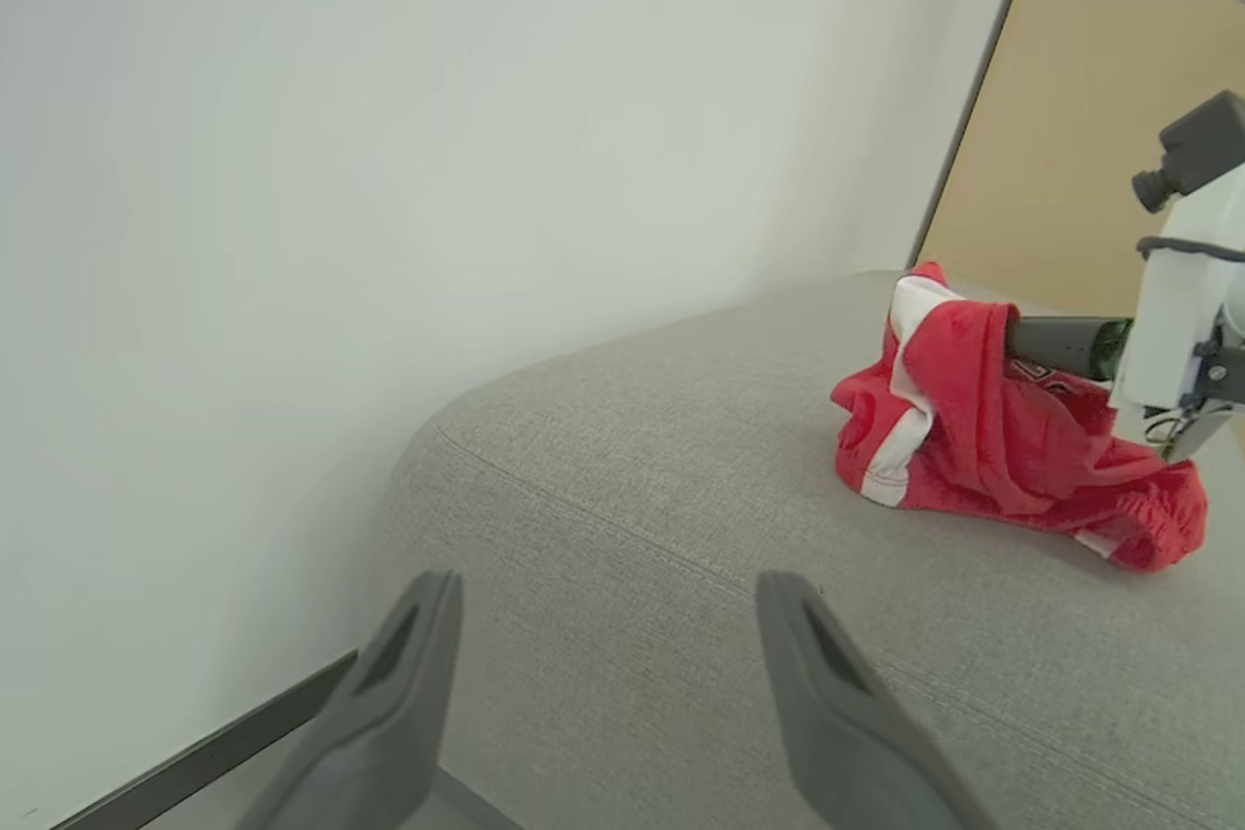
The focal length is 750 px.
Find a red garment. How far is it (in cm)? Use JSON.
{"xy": [980, 437], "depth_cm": 33.2}
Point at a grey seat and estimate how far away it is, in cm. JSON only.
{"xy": [614, 483], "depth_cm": 39.1}
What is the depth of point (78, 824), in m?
0.47
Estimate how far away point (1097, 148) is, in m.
1.49
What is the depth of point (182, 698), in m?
0.51
